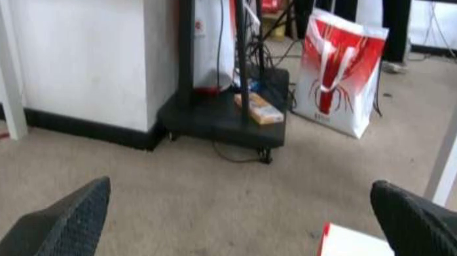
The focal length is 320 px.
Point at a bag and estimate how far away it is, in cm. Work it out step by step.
Position in the image: (338, 78)
Edges: (300, 65), (377, 82)
Apparent span = √((377 - 300)² + (82 - 65)²) = 79 px
Actual span ≈ 28.7 cm
Distance from the camera = focal length × actual span / apparent span = 320 × 28.7 / 79 = 116.3 cm
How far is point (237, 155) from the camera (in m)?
1.04
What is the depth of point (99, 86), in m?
0.98
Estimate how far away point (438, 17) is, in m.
2.41
